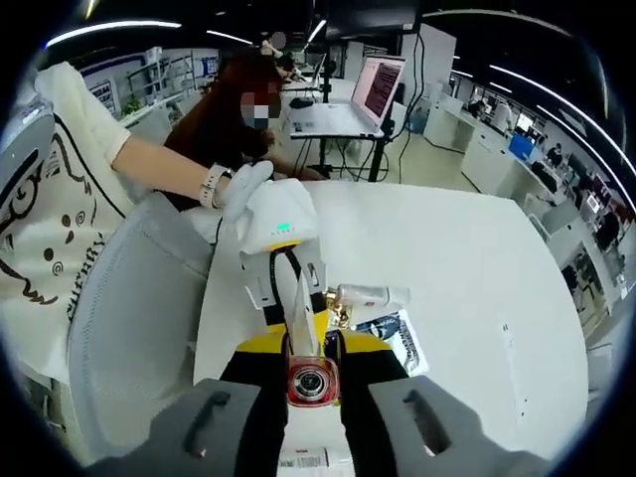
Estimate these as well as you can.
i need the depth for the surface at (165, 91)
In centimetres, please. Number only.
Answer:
287.0
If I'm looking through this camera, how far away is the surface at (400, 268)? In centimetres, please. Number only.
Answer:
38.5
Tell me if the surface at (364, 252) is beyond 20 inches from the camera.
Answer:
No
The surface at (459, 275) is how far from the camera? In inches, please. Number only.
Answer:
14.7
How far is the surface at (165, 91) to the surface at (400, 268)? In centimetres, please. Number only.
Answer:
539.8
